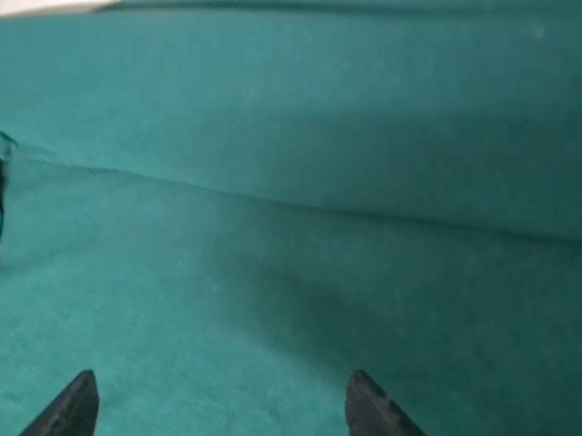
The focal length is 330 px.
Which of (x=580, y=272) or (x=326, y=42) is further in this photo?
(x=326, y=42)

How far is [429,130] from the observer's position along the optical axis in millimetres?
130

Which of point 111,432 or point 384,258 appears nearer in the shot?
point 384,258

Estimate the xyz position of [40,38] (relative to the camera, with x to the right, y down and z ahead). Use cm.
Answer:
(-14.3, -9.7, 16.0)

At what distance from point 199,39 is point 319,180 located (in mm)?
84

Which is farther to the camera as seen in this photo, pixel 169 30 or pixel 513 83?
pixel 169 30

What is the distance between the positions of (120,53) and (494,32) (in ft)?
0.514

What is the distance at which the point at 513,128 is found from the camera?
0.410 feet

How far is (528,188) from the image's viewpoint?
12.3 centimetres

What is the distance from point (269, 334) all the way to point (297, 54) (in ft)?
0.364

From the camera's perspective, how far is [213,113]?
14.6cm

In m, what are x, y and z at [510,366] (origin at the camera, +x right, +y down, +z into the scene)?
(0.066, 0.043, 0.120)

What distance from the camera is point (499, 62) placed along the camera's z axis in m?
0.127

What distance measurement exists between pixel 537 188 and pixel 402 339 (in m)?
0.062

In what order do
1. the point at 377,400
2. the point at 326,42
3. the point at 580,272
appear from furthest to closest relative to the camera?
the point at 326,42 → the point at 580,272 → the point at 377,400

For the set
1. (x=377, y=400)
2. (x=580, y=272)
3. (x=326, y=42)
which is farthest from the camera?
(x=326, y=42)

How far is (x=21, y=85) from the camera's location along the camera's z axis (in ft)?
0.534

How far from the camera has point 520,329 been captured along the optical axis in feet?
0.394

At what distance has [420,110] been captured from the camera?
132 millimetres

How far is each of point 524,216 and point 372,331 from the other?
0.059 meters

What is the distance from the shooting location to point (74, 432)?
71 millimetres

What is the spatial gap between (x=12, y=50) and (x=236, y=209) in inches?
6.61

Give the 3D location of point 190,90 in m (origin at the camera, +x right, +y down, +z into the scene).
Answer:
(-0.048, -0.056, 0.147)
